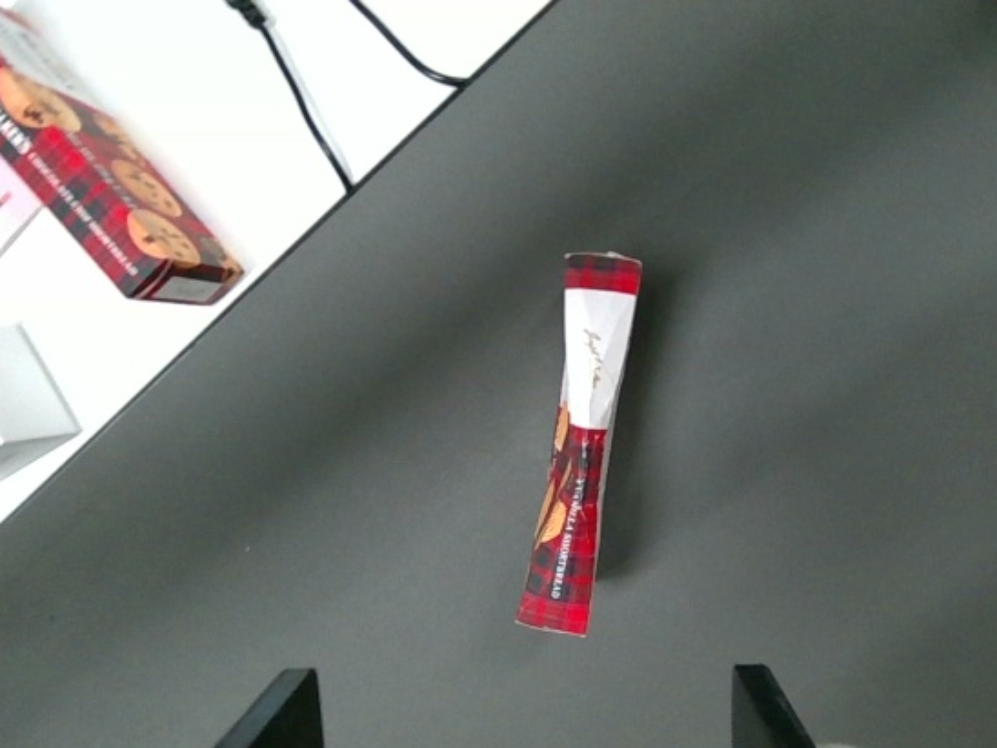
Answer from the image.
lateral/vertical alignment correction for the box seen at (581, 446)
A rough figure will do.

right 2 centimeters, then up 2 centimeters

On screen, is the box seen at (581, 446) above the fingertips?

yes

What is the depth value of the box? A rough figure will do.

38 centimeters

